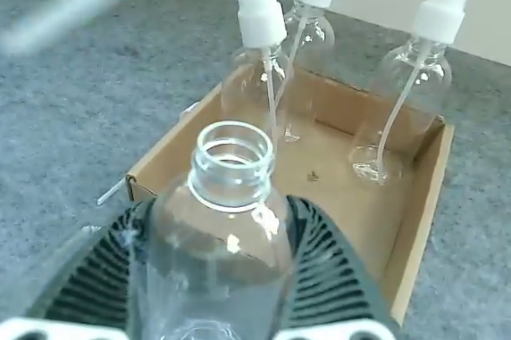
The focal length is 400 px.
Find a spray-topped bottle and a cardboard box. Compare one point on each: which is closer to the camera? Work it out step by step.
Spray-topped bottle: pixel (413, 80), depth ≈ 23.0 cm
Cardboard box: pixel (384, 220), depth ≈ 25.9 cm
Depths: 23.0 < 25.9
Answer: spray-topped bottle
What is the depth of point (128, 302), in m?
0.087
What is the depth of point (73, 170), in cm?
27.6
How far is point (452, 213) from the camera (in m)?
0.268
